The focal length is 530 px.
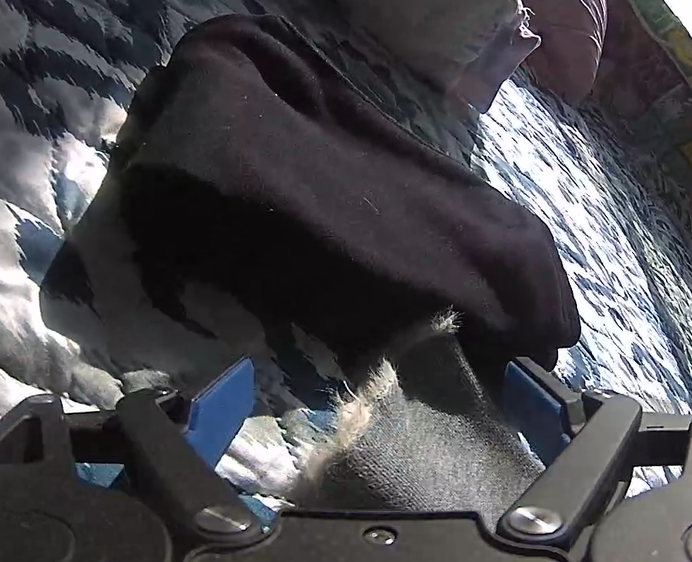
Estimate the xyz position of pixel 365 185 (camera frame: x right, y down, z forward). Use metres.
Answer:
(0.008, -0.039, 0.216)

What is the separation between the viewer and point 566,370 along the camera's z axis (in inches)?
12.73

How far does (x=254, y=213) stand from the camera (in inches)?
6.39

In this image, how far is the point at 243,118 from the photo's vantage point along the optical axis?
0.178 m

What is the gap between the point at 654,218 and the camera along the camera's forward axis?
1.164m

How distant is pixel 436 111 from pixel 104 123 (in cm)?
32.6

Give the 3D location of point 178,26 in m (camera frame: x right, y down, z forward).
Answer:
(-0.090, -0.132, 0.244)

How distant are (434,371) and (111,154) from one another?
150 millimetres

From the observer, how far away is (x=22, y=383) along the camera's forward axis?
11.6 cm

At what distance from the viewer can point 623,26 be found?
4.347 ft

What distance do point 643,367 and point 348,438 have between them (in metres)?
0.388

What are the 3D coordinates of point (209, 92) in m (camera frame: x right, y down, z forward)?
(-0.049, -0.066, 0.175)

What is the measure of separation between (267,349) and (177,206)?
5.6 cm

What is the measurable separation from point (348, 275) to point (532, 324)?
99mm

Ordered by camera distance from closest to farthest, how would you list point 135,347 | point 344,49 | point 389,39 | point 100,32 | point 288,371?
point 135,347 < point 288,371 < point 100,32 < point 344,49 < point 389,39

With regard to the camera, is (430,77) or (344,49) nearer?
(344,49)

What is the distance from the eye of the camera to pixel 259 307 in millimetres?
182

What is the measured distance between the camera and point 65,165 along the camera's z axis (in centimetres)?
15.5

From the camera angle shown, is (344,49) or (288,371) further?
(344,49)

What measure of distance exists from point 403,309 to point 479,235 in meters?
0.068

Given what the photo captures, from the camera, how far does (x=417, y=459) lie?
0.597 ft

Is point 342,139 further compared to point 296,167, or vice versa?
point 342,139

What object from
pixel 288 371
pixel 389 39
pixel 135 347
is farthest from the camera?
pixel 389 39
